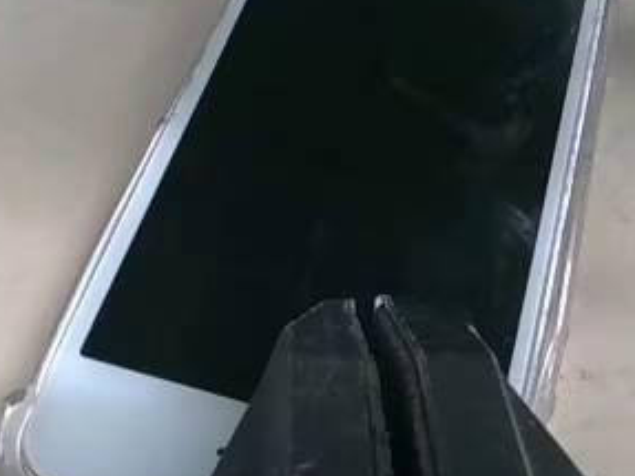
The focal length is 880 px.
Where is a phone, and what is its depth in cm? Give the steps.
Position in the image: (372, 133)
Endpoints: (158, 133), (559, 347)
Size in pixels = √((559 - 158)² + (347 - 133)²) = 455 px
Actual size ≈ 6.3 cm
Distance from the camera = focal length × actual size / size in pixels = 880 × 6.3 / 455 = 12.2 cm
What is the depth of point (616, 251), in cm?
12.2
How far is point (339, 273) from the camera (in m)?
0.113
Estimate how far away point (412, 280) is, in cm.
11.2
